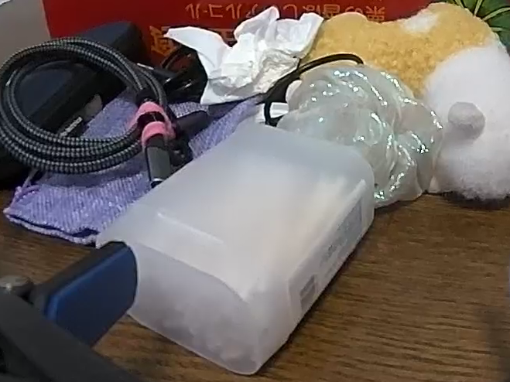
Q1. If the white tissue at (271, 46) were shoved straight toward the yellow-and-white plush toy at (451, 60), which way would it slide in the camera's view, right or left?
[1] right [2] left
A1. 1

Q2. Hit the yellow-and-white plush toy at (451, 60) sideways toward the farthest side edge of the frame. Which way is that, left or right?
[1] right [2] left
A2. 2

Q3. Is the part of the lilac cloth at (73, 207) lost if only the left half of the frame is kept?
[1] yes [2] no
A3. 2

